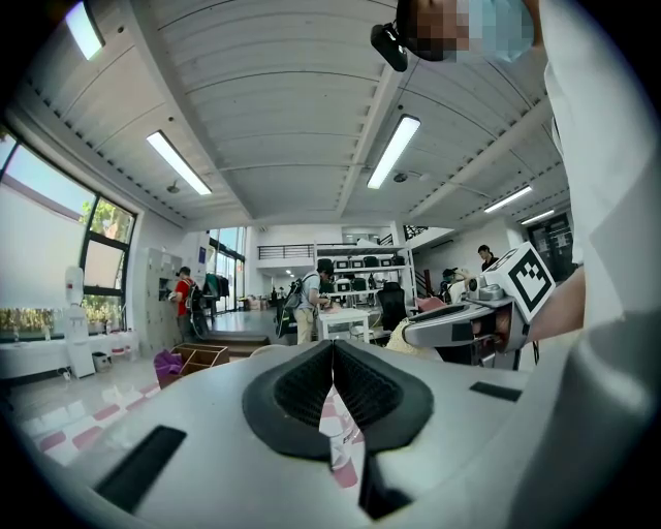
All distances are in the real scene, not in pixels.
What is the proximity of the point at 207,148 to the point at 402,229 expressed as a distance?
404.6cm

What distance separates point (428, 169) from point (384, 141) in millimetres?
1072

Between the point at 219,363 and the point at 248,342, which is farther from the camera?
the point at 248,342

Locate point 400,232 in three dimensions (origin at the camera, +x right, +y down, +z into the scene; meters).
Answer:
(1.691, -0.761, 3.635)

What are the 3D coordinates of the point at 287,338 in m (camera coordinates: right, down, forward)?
(-0.897, 1.524, 2.937)

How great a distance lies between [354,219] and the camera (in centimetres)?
356.2

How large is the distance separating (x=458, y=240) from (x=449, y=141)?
14.414 ft

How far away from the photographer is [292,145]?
1.703 metres

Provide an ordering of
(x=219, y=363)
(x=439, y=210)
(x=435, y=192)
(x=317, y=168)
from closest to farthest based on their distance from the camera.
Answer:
(x=219, y=363) → (x=317, y=168) → (x=435, y=192) → (x=439, y=210)

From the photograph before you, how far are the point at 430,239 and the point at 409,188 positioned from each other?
3036 millimetres

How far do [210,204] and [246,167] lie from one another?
1.412m

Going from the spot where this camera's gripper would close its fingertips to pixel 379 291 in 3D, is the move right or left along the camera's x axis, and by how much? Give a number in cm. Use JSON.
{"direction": "right", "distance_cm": 82.9}

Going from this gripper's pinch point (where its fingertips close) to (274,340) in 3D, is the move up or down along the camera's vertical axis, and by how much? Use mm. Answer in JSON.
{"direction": "down", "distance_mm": 1512}

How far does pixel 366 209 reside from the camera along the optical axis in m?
3.575

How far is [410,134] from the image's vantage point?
4.003 ft

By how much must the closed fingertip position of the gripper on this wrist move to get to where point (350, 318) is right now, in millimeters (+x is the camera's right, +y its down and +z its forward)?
(217, 605, 1683)

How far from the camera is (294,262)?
5490mm

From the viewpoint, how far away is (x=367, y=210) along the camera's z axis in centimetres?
360.3

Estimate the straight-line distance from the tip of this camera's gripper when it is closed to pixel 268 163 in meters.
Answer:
2.483

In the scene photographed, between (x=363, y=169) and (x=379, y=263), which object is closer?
(x=363, y=169)

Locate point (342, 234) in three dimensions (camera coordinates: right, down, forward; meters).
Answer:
(0.403, -1.126, 5.825)

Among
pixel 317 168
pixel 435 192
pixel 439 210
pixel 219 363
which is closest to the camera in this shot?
pixel 219 363

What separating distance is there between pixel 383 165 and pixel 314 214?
196.6 centimetres

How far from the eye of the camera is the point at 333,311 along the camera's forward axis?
7.182 ft

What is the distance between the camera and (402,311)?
2565 mm

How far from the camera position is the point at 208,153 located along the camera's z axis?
4.476 ft

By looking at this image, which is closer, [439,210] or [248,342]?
[248,342]
